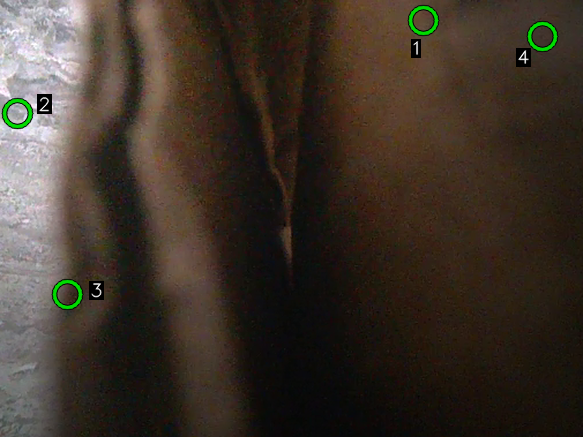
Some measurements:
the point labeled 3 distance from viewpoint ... 0.21 metres
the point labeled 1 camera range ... 0.22 metres
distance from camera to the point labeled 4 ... 0.22 metres
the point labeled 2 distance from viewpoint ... 0.20 metres
